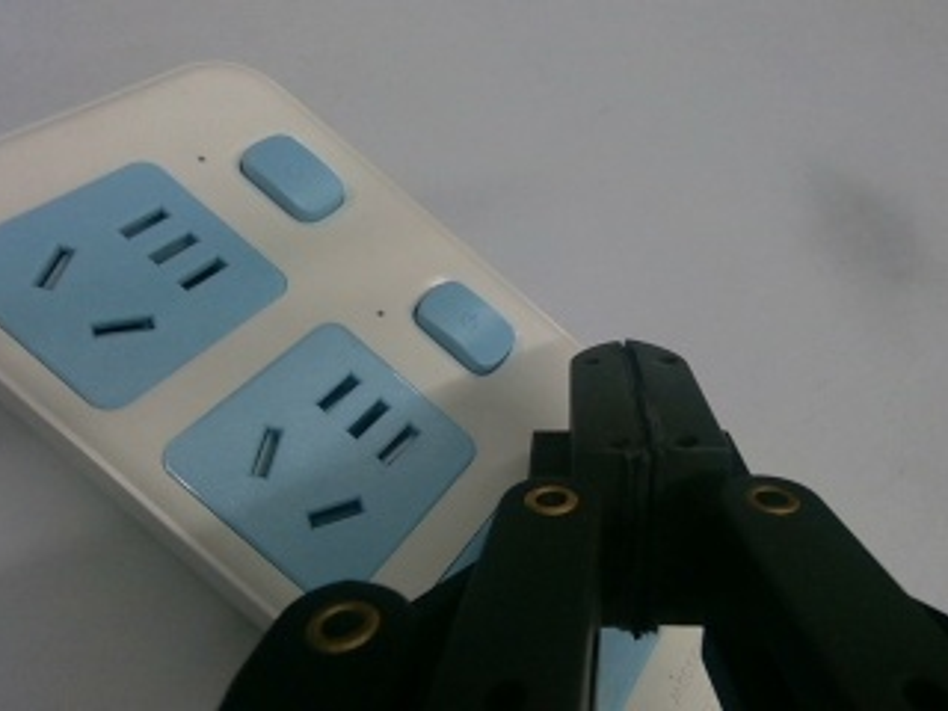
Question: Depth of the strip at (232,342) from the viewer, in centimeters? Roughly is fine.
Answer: 10 cm

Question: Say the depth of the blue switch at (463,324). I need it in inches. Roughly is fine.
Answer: 5 in

